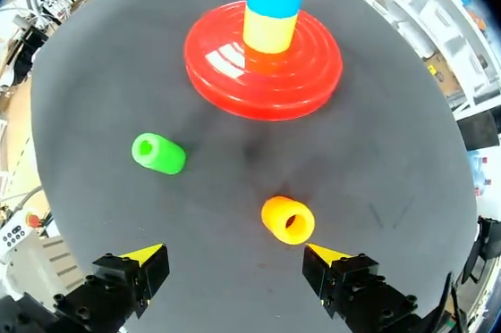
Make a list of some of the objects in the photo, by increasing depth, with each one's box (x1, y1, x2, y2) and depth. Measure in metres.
yellow cylinder: [261, 196, 315, 245]; 0.113 m
green cylinder: [132, 133, 186, 175]; 0.115 m
yellow cylinder: [243, 6, 298, 54]; 0.123 m
red round base: [184, 2, 343, 121]; 0.145 m

